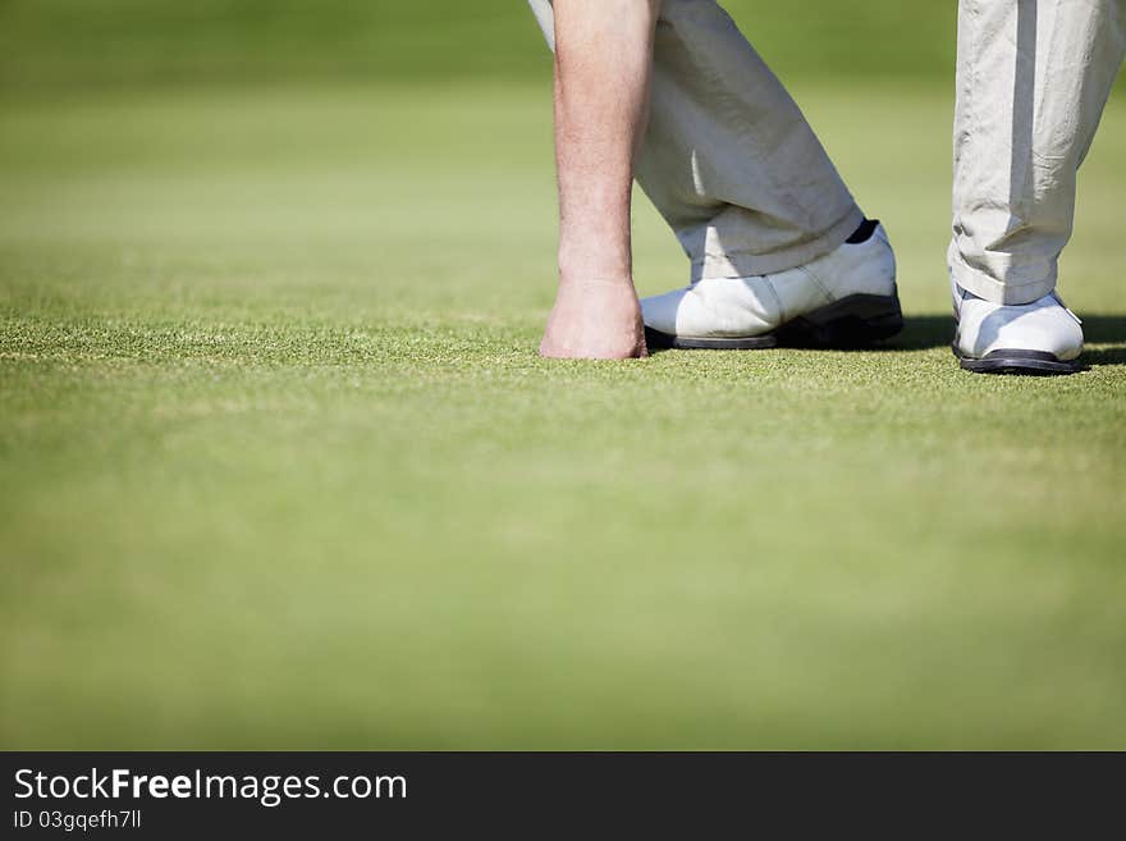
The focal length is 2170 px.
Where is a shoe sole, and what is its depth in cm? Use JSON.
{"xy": [809, 328], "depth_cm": 222.7}
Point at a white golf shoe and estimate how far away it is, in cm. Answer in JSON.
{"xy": [787, 302], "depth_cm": 219.1}
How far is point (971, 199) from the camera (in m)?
2.069
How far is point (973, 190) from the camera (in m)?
2.068
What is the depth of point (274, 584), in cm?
139.5
